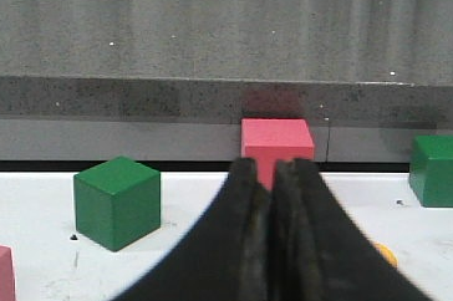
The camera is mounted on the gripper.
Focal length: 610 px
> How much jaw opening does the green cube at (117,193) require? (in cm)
Maybe 6.4 centimeters.
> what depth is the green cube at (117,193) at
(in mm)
451 millimeters, roughly.
